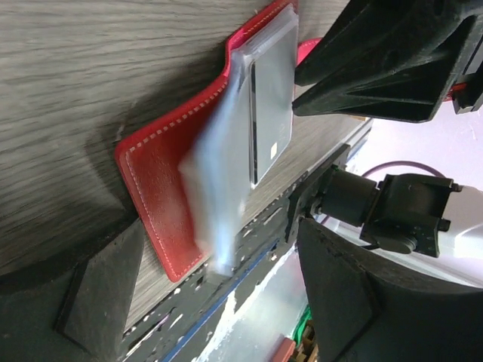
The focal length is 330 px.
the card holder @ column 151, row 152 side relative to gripper (left/right): left
end effector to the card holder @ column 151, row 152 axial (meters): 0.009
